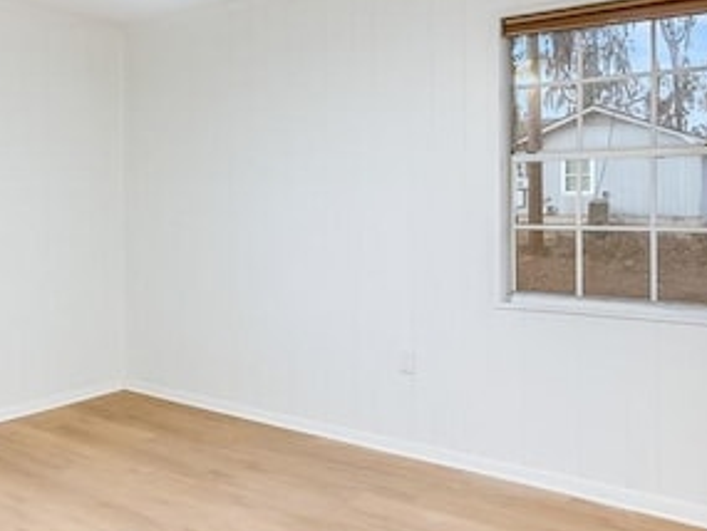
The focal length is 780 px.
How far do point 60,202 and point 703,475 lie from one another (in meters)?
3.72

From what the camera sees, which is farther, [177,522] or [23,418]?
[23,418]

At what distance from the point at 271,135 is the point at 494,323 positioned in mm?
1678

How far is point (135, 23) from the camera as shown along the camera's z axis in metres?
5.09

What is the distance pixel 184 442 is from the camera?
168 inches

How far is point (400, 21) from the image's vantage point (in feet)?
13.6

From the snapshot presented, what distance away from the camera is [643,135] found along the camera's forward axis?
374 cm

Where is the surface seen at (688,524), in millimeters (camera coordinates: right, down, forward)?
(1312, 1045, 3605)

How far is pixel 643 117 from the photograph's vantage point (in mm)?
3741

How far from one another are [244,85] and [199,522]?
8.62 feet

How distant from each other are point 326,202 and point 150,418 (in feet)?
5.58

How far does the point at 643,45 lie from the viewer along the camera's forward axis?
3714 mm

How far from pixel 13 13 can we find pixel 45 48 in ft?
1.02

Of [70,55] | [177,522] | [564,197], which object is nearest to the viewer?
[177,522]

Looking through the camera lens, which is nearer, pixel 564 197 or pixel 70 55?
pixel 564 197

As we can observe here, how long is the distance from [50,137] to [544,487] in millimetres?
3420

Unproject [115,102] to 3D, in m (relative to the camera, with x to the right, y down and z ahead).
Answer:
(-1.66, -1.14, 5.19)

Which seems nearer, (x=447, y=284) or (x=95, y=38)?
(x=447, y=284)

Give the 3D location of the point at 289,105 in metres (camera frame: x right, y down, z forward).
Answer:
(-0.39, -0.94, 4.56)

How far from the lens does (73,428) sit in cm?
439

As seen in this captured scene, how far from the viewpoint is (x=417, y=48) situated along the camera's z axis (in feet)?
13.5

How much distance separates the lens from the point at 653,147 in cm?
371

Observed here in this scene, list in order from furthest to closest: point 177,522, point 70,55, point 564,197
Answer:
point 70,55 → point 564,197 → point 177,522
